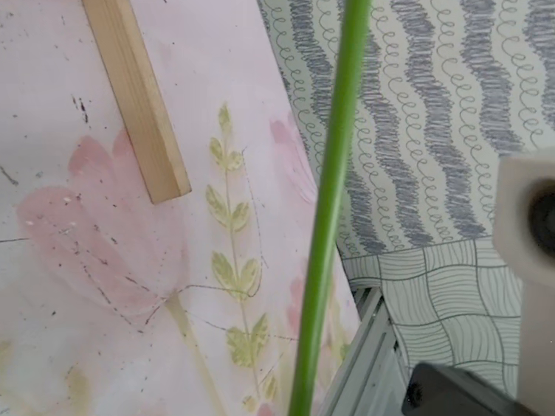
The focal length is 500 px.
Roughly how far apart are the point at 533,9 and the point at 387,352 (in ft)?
1.213

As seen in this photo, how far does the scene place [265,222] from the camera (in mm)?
410

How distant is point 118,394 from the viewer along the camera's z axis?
0.848ft

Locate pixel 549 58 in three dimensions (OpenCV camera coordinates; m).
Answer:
(0.250, -0.128, 0.447)

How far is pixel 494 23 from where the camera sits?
45.8 cm

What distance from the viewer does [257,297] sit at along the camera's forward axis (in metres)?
0.379

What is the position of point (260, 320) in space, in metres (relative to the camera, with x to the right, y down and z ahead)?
(-0.012, 0.080, 0.378)

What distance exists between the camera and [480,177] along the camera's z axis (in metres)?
0.509

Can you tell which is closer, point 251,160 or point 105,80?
point 105,80

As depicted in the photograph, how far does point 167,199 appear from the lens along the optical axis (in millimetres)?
298

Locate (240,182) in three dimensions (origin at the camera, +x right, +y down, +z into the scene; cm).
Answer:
(-2.8, -1.9, 38.8)

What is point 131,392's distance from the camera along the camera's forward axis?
0.265 metres

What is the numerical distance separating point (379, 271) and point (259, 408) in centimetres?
28.6

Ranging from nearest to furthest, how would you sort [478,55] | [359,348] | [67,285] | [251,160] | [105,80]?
1. [67,285]
2. [105,80]
3. [251,160]
4. [478,55]
5. [359,348]

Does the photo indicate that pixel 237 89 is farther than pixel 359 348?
No

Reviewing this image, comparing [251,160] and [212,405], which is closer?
[212,405]

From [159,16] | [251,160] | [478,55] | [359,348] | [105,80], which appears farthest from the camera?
[359,348]

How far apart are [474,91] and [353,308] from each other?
0.787 ft

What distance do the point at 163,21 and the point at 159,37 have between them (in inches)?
0.57

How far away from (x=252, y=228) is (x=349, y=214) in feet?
0.742

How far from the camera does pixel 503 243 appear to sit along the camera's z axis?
5.30 inches

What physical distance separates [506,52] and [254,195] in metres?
0.272

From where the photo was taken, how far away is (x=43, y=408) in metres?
0.224
